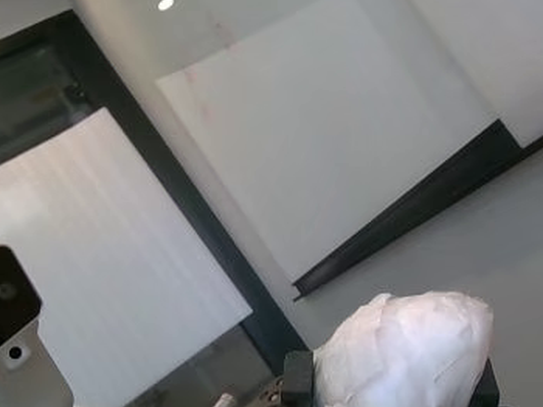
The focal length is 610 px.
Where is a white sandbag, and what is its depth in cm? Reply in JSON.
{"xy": [399, 368], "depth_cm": 14.4}
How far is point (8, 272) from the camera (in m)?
0.28
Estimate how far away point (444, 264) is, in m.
1.06
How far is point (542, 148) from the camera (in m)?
0.66
